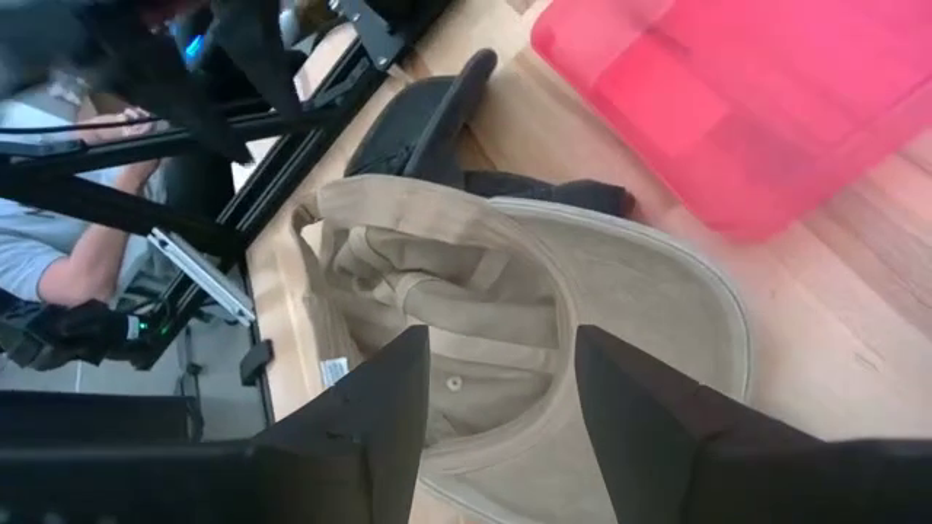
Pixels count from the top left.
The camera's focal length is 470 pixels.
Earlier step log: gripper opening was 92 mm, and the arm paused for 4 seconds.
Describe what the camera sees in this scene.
Two dark gripper fingers are over an upturned beige cap on a light wooden table, with a black cap next to it and a translucent red plastic container nearby. On the left are black metal frame parts, and part of a person in a light shirt is visible beyond the table.
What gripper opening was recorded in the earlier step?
The recorded gripper opening was 92 mm.
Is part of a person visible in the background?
Yes, on the left side.
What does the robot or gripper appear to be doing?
Probably picking up a beige cap.
Camera view: the red bin seen at [743, 101] left or right of the gripper?
Measured against the claw, the red bin seen at [743, 101] lies right.
I want to know how far the red bin seen at [743, 101] is from the camera. Report lengths in centimeters.
The distance between the lens and the red bin seen at [743, 101] is 27.2 cm.
